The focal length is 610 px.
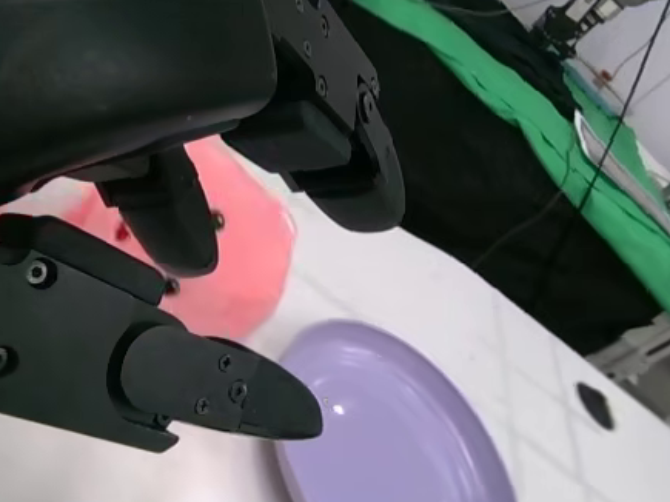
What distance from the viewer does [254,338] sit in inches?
15.64

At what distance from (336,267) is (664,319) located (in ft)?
2.43

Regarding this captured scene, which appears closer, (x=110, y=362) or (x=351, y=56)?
(x=110, y=362)

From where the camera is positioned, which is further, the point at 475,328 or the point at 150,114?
the point at 475,328

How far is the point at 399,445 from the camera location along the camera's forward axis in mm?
420

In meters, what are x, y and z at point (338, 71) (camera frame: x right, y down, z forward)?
(0.000, -0.038, 0.130)

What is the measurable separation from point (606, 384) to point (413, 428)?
0.41 m

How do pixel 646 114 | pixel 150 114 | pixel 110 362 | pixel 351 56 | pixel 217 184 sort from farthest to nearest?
pixel 646 114, pixel 217 184, pixel 351 56, pixel 110 362, pixel 150 114

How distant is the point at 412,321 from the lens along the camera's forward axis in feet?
1.80

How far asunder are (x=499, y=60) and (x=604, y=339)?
1.651 ft

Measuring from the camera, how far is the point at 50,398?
8.3cm

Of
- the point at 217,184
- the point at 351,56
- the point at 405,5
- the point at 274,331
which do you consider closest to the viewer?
the point at 351,56

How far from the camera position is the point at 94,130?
65 mm

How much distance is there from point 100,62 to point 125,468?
0.26m

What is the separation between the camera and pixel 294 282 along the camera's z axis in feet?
1.53

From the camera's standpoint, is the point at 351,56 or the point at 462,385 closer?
the point at 351,56

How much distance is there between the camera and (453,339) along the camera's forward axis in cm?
57.5

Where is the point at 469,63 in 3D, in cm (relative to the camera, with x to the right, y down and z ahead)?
(18.8, -26.5, 88.5)

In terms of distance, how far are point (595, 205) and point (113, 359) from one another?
3.104ft

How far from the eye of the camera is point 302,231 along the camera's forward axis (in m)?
0.52

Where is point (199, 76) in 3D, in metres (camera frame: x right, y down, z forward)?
(-0.017, -0.022, 0.076)

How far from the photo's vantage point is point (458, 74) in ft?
2.81

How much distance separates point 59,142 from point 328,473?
0.33 m
